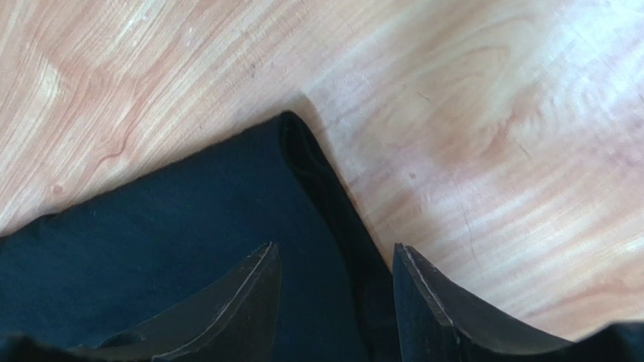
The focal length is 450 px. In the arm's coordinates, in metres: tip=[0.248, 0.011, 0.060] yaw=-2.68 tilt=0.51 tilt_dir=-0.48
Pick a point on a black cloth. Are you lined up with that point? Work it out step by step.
Black cloth: at (71, 280)
Where the gripper would land: (371, 191)
Gap right in the image ≈ -0.186 m
Gap up in the image ≈ -0.084 m
Image right, in the arm's axes = (cos(yaw), sin(yaw)) = (cos(-2.68), sin(-2.68)) = (-0.895, -0.445)
Image up, in the arm's axes = (-sin(yaw), cos(yaw)) = (0.445, -0.895)
Move = gap right × image right + gap up × image up = -0.186 × (-0.895, -0.445) + (-0.084) × (0.445, -0.895) = (0.129, 0.158) m
Target = tip + move = (0.248, 0.011) + (0.129, 0.158) = (0.377, 0.169) m
Distance to move = √(0.129² + 0.158²) = 0.204 m
Lined up (within 0.02 m)? 0.204 ≥ 0.02, so no
